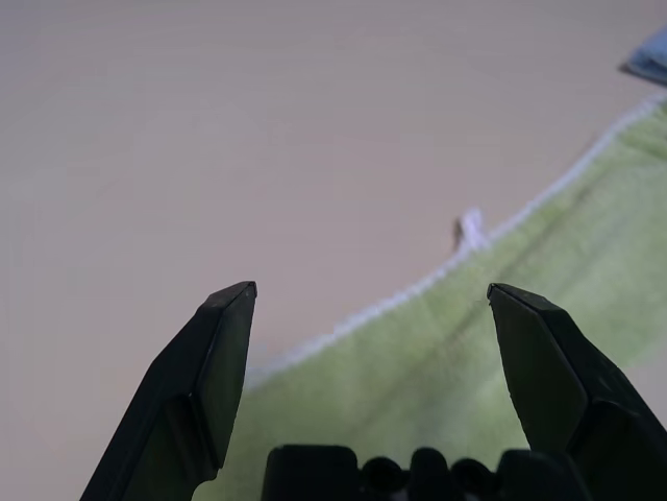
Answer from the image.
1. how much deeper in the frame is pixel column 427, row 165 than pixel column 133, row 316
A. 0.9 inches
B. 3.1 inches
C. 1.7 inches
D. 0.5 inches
B
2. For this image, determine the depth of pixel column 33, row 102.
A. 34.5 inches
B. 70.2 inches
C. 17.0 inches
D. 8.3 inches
C
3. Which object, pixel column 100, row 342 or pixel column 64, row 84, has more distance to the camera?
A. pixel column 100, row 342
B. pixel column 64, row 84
B
